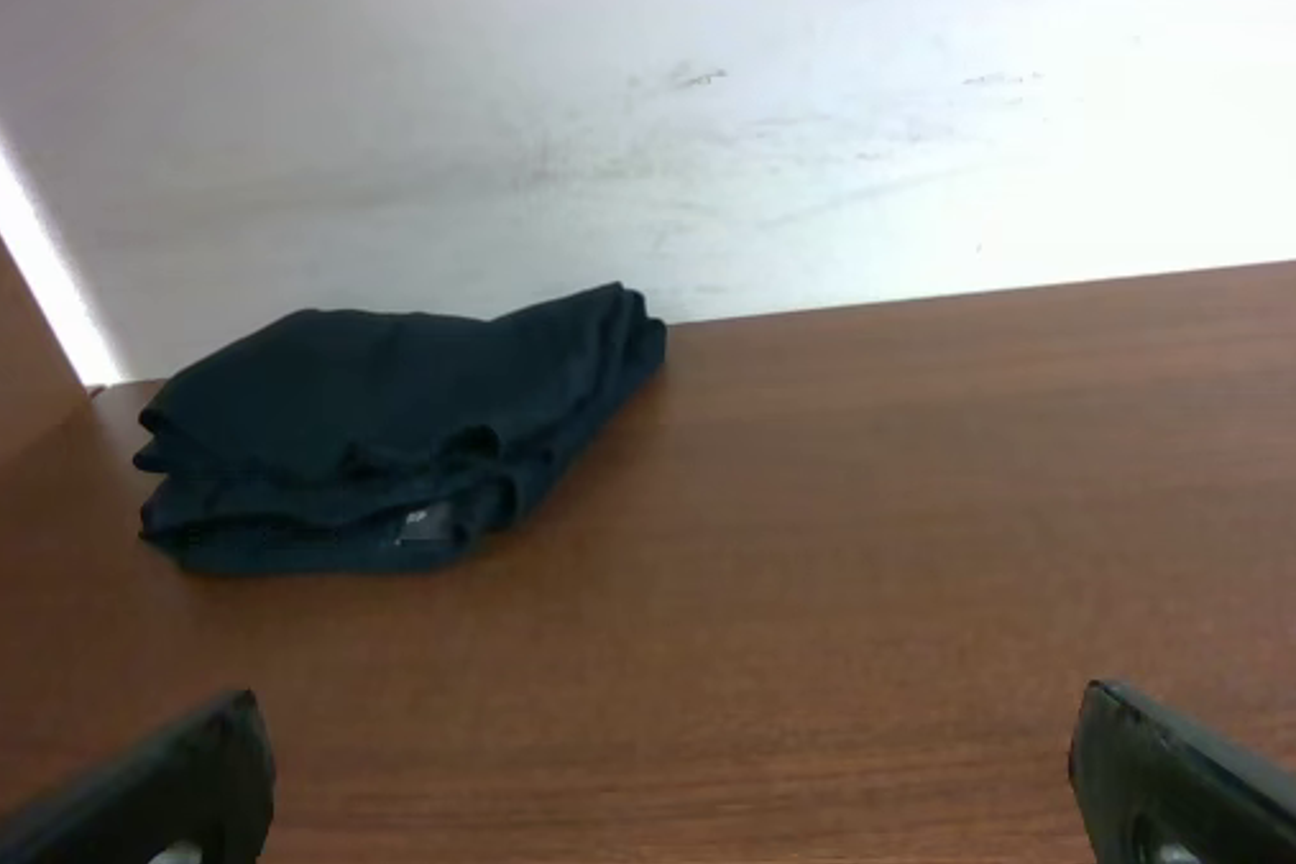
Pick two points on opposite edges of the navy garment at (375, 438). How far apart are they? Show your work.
Actual span ≈ 26.5 cm
Edges: (134, 459), (607, 419)
Apparent span = sqrt((607 - 134)^2 + (459 - 419)^2) = 475 px
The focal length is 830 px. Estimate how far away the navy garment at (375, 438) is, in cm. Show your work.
Distance = focal length * actual span / apparent span = 830 * 26.5 / 475 = 46.3 cm
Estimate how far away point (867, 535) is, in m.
0.388
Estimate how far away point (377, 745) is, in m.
0.321
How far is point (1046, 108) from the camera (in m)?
0.538
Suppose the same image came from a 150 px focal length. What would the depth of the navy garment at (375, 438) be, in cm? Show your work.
Distance = focal length * actual span / apparent span = 150 * 26.5 / 475 = 8.4 cm
